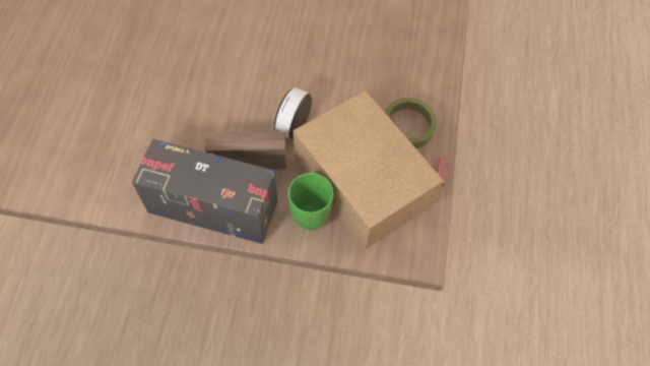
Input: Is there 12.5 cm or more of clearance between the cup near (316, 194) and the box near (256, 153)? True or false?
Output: False
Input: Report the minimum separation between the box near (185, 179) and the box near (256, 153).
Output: ~2.4 cm
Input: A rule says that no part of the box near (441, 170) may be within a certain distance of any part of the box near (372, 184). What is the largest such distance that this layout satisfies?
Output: ~2.5 cm
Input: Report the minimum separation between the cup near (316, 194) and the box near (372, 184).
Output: ~0.7 cm
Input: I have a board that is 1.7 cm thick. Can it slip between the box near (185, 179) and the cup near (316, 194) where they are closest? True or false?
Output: True
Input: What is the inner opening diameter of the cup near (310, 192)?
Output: ~6.5 cm
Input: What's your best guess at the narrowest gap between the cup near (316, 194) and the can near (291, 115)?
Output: ~10.6 cm
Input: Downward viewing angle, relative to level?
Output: ~63 deg
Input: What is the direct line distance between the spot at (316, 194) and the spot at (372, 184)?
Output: ~10.4 cm
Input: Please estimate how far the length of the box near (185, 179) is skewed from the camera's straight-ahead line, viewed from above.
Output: ~77 deg
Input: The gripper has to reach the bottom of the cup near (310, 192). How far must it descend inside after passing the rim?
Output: ~8.9 cm
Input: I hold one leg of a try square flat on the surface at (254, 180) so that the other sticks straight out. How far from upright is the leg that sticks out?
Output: ~0 deg
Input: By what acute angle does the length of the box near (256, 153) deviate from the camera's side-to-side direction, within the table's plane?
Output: ~2 deg
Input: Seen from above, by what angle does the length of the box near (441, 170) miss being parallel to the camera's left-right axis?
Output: ~77 deg
